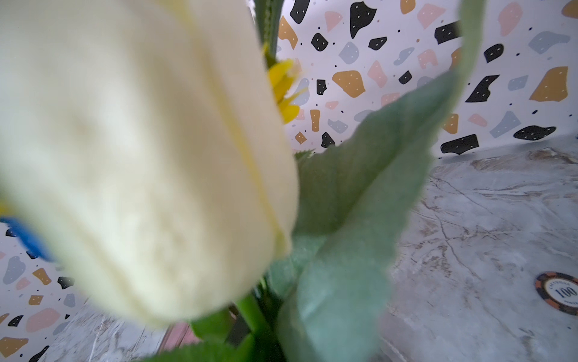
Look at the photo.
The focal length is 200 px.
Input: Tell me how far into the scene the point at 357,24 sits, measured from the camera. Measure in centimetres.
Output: 32.5 centimetres
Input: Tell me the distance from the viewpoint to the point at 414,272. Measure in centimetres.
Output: 28.0 centimetres
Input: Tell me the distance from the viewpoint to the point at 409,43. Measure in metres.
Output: 0.320 metres
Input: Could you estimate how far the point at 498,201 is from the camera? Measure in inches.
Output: 11.6 inches
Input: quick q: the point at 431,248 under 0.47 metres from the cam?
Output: yes
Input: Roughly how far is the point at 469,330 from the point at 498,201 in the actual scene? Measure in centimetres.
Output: 18.3 centimetres
